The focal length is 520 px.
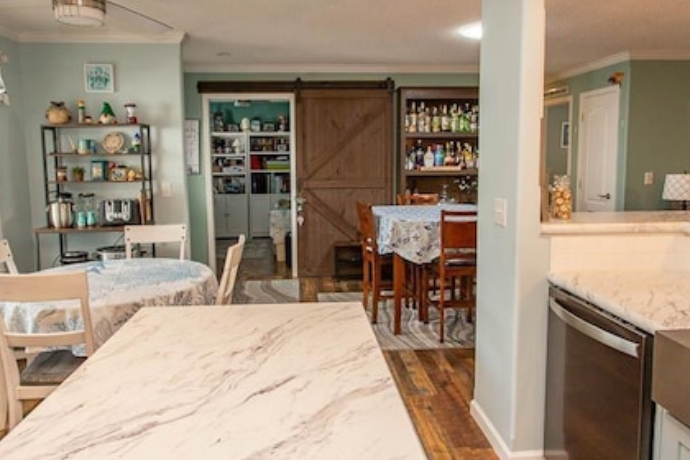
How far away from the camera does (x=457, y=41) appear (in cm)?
453

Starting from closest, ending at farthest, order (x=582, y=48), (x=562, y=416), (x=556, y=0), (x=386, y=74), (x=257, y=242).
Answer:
(x=562, y=416) < (x=556, y=0) < (x=582, y=48) < (x=386, y=74) < (x=257, y=242)

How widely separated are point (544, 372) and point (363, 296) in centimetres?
252

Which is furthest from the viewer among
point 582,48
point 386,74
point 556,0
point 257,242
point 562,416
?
point 257,242

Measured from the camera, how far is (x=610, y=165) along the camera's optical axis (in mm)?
5536

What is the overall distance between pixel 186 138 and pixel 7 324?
335 cm

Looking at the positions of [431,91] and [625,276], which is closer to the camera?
[625,276]

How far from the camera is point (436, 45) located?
4.66 m

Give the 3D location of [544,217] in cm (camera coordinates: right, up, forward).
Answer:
(88, 6, 231)

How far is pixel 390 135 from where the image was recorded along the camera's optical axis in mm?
5825

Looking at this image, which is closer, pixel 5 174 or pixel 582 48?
pixel 5 174

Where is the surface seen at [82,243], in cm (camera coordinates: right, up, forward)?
(-214, -11, 420)

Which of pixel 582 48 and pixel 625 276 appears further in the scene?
pixel 582 48

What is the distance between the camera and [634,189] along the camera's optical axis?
5308mm

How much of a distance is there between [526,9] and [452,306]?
2.29 metres

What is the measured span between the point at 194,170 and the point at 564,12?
3743 mm

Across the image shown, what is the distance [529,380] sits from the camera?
231cm

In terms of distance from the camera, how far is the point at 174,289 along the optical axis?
2515 mm

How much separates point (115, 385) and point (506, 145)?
5.90ft

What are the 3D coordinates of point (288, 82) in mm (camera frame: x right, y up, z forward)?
(-625, 1616, 5603)

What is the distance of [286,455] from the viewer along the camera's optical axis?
817 mm

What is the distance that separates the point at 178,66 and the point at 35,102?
1.15 meters

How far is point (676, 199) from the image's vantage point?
4.69 m
